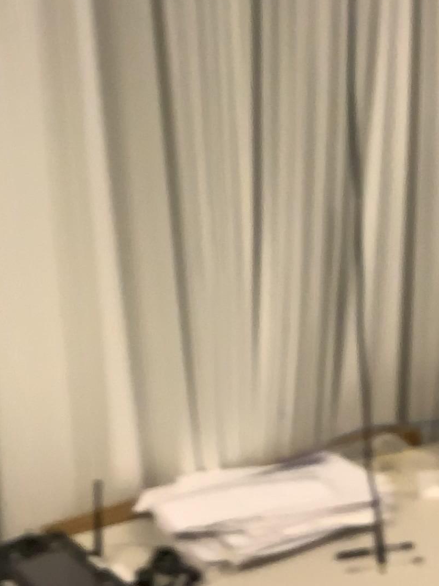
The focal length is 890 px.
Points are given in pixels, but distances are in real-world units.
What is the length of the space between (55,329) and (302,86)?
72cm

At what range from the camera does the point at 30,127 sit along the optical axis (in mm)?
1680

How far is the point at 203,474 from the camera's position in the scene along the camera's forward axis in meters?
1.84

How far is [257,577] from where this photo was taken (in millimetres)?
1424

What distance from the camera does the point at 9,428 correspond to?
1.72 meters

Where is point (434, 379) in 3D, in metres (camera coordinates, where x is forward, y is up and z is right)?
(2.24, -0.22, 0.55)

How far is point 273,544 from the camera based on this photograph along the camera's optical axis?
1.49 m

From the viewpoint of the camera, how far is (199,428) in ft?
6.34

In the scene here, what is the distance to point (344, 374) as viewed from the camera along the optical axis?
2087 millimetres

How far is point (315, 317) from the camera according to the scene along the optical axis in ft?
6.57

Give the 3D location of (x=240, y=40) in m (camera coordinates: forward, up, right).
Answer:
(1.78, 0.50, 0.04)

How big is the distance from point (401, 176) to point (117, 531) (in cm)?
102

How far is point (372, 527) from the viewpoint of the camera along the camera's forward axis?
146cm

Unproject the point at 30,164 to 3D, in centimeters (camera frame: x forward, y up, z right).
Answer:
(169, 24, -35)

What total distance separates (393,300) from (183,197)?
617 millimetres
